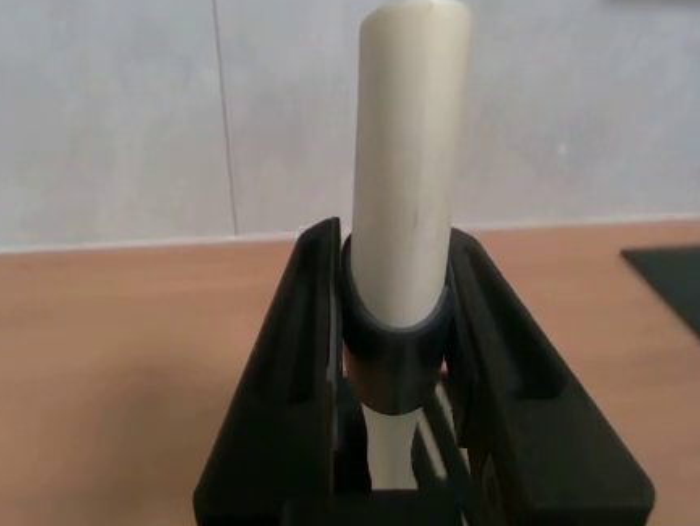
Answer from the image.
Looking at this photo, what's the depth of the spot at pixel (12, 423)?
Answer:
429 mm
Looking at this photo, what's the depth of the spot at pixel (623, 343)?
Answer:
572 mm
Looking at this photo, what's the depth of the spot at pixel (165, 248)?
Answer:
637 mm
Looking at this photo, what's the depth of the spot at pixel (673, 410)?
Answer:
502 mm
Looking at this photo, what's the depth of the spot at pixel (254, 99)?
Answer:
582 mm
Looking at this photo, what's the depth of the spot at pixel (243, 340)?
Answer:
526 mm
Need depth of the spot at pixel (172, 73) from the camera.
Answer:
551 mm
If I drew a straight line from the spot at pixel (12, 423) to the spot at pixel (673, 410), how long would it be?
Answer:
600 mm
